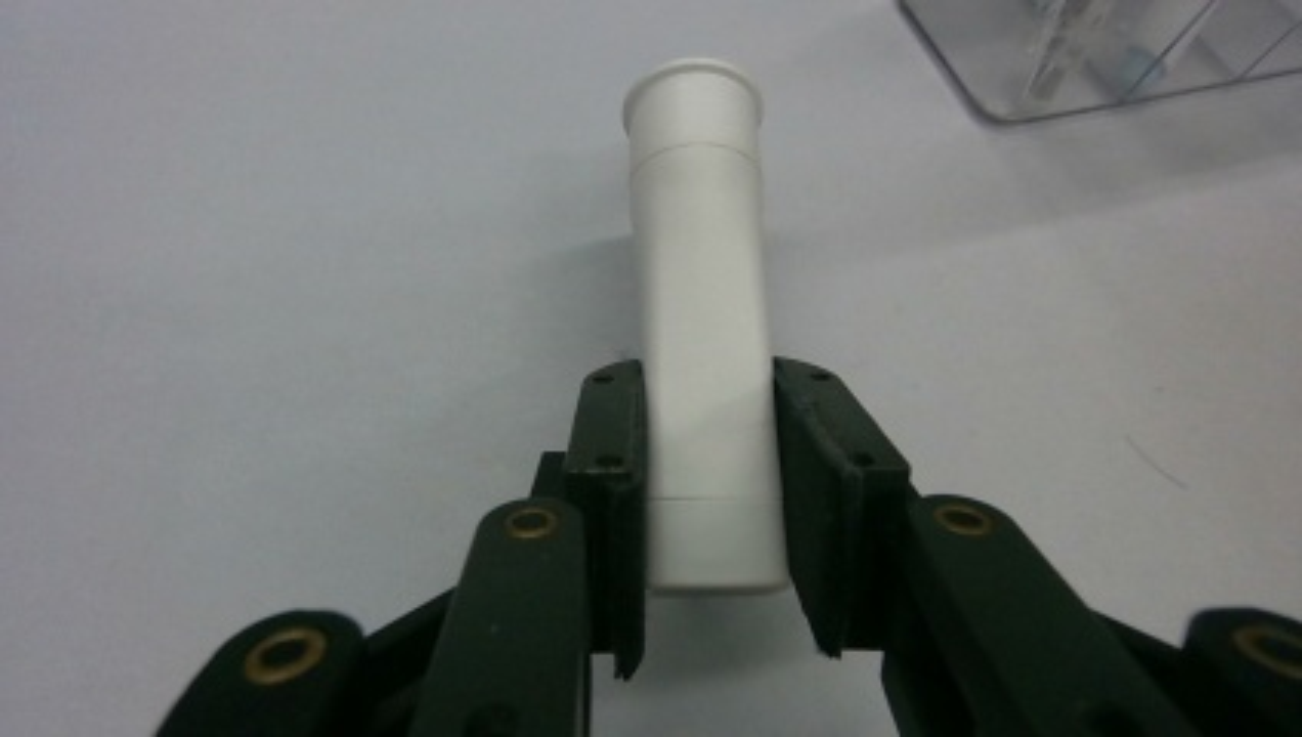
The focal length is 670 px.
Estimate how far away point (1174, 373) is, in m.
0.148
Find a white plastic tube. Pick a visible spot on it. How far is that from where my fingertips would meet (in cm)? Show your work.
Where the fingertips would meet: at (707, 413), depth: about 11.4 cm
White plastic tube: at (704, 308), depth: about 8.6 cm
Forward = object depth - fingertip depth = 8.6 - 11.4 = -2.8 cm
Right of the fingertips: about -0.3 cm
Down from the fingertips: about -1.5 cm
Total distance = sqrt(forward^2 + right^2 + down^2) = sqrt((-2.8)^2 + (-0.3)^2 + (-1.5)^2) = 3.2 cm
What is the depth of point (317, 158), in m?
0.154
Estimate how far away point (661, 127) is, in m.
0.096
